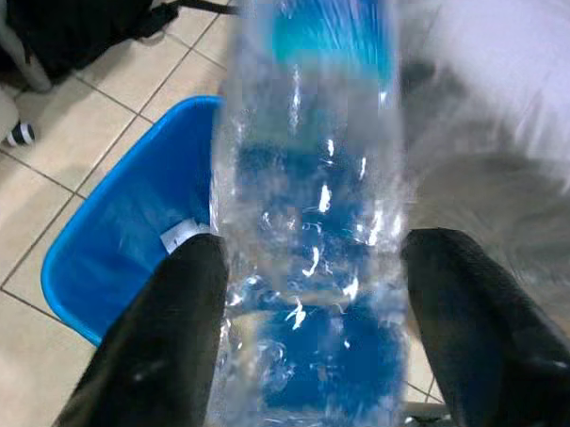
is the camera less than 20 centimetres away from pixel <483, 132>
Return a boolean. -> false
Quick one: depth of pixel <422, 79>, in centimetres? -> 36.0 centimetres
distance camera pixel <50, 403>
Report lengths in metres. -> 0.622 metres
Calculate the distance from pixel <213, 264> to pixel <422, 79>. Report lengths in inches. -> 13.4 inches
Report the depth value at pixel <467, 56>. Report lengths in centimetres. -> 33.9 centimetres
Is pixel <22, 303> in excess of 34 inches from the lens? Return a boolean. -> false
